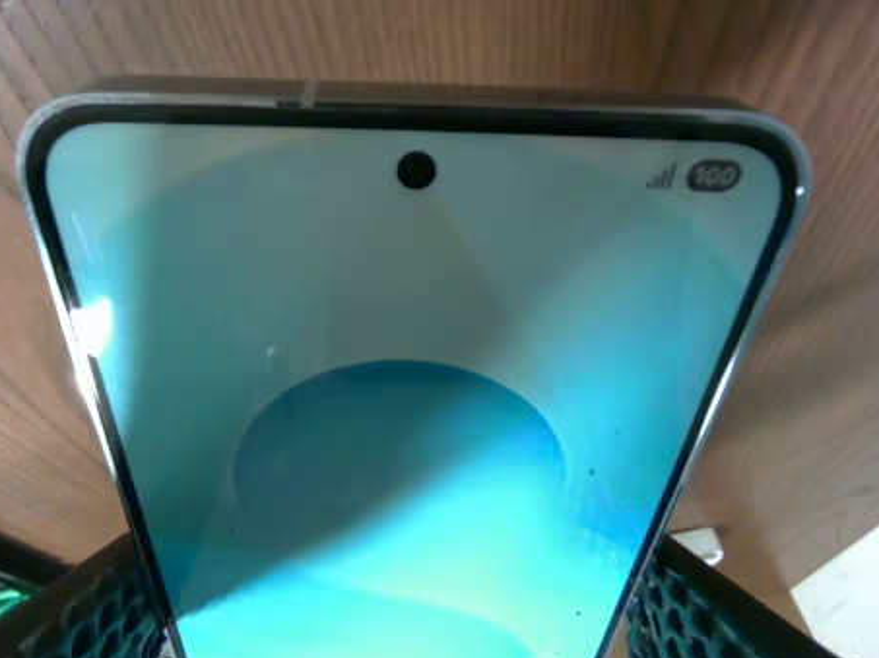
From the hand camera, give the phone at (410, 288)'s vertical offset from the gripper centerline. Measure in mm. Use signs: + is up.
50
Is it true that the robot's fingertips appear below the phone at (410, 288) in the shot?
yes
